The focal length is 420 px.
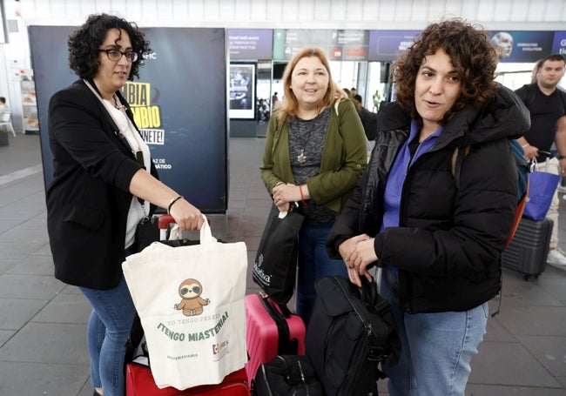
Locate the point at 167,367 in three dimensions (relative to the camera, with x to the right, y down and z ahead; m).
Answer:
(-0.37, 0.55, 1.34)

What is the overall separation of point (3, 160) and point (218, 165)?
7.66 m

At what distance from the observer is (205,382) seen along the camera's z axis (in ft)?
4.48

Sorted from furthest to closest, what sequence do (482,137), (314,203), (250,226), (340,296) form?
(250,226) → (314,203) → (340,296) → (482,137)

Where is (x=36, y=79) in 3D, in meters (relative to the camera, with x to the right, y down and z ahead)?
(-2.24, -1.07, 3.76)

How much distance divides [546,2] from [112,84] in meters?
13.1

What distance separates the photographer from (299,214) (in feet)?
7.05

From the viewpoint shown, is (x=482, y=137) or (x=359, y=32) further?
(x=359, y=32)

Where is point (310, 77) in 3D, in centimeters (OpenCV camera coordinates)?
(14, -62, 213)

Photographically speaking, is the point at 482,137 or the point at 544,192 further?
the point at 544,192

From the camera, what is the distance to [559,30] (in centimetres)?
1116

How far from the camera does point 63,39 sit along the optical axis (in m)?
3.67

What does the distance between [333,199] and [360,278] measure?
2.48 ft

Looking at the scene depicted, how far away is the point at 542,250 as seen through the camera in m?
3.65

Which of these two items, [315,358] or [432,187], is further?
[315,358]

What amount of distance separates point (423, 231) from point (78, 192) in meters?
1.23

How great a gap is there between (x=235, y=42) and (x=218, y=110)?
8355 mm

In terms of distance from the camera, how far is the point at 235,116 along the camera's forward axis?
13.4m

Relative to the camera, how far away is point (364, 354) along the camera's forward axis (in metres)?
1.31

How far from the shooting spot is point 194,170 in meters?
4.40

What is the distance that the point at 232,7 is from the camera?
37.6 feet

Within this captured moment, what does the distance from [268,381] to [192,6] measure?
456 inches

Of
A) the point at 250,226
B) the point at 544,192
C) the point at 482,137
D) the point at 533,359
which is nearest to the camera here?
the point at 482,137
